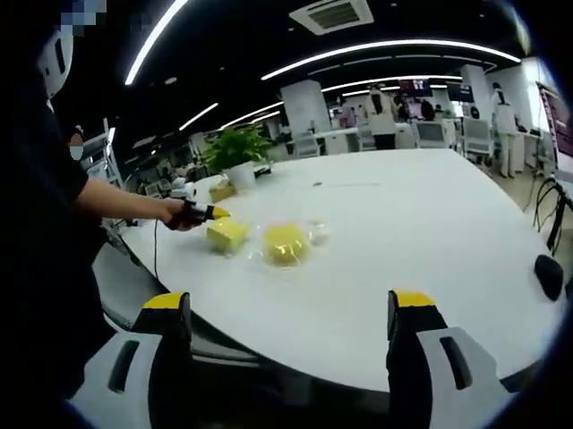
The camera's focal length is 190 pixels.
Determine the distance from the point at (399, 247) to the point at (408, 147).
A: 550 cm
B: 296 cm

B

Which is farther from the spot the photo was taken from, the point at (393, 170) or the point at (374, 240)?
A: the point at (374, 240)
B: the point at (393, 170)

B

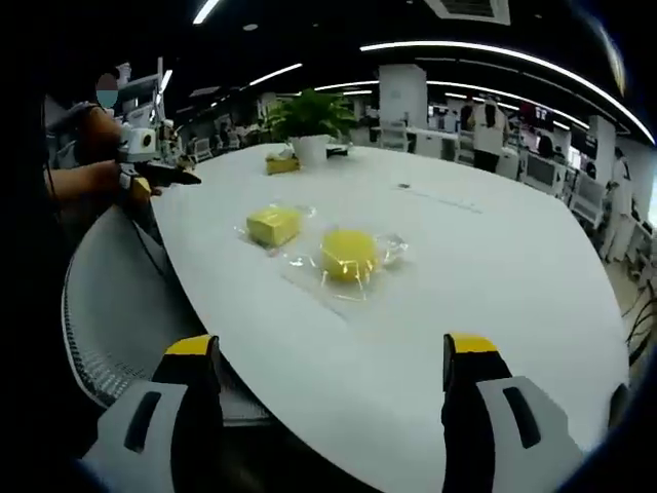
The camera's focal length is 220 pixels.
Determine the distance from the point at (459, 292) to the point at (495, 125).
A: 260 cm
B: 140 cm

A

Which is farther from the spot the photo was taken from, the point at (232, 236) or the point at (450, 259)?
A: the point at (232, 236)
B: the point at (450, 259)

A

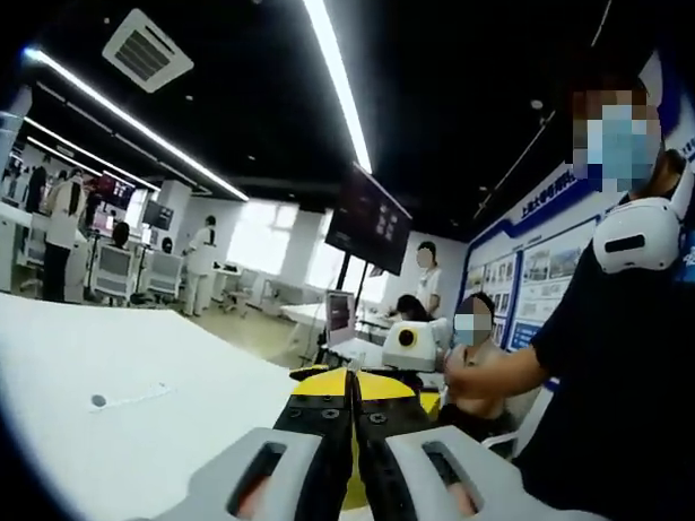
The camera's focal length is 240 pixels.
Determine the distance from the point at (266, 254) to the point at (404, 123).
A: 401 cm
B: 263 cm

A

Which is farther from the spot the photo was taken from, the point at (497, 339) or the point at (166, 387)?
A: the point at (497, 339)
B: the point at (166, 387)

A

